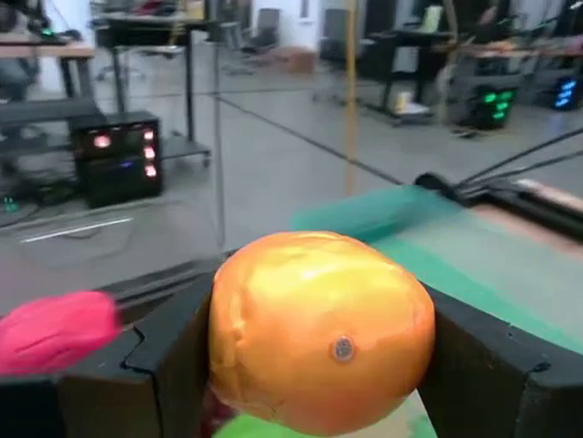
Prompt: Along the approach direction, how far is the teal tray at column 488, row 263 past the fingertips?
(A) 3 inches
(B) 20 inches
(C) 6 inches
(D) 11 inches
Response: (D)

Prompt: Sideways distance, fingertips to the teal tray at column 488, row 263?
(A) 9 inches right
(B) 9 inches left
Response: (A)

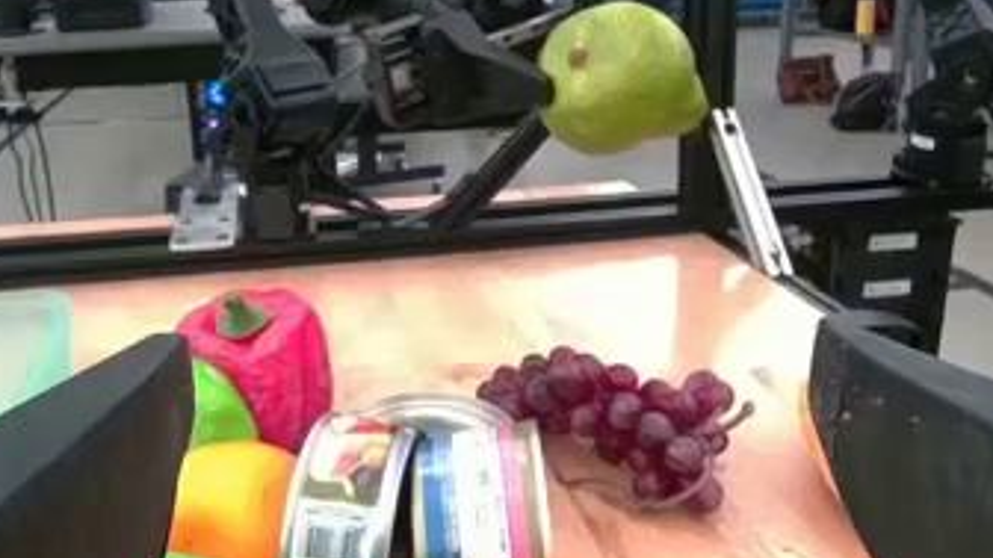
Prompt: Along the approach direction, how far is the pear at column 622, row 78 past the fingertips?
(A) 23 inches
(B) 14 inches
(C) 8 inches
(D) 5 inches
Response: (B)

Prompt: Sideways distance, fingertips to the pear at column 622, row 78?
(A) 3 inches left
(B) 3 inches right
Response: (B)

